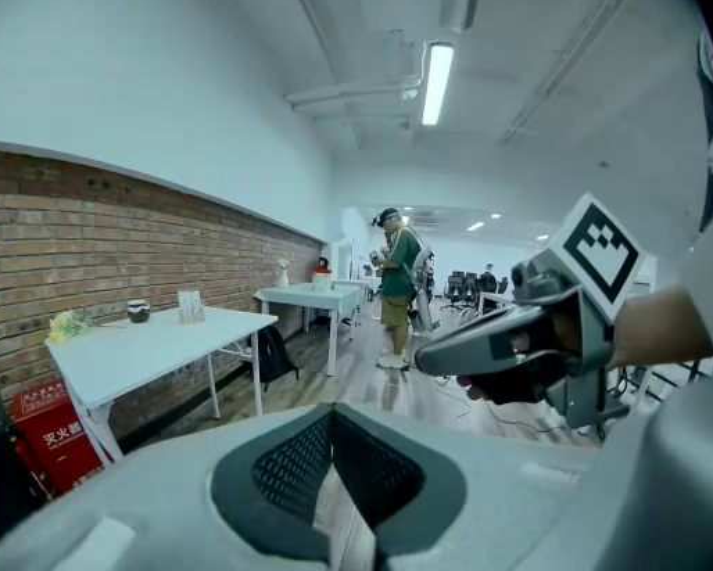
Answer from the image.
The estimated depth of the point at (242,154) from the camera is 1.3 m.
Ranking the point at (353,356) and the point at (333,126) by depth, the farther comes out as the point at (333,126).
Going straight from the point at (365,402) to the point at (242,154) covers 2.1 m.
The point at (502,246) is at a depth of 4.7 m.
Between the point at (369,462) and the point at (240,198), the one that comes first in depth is the point at (369,462).
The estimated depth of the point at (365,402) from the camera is 1.5 m.
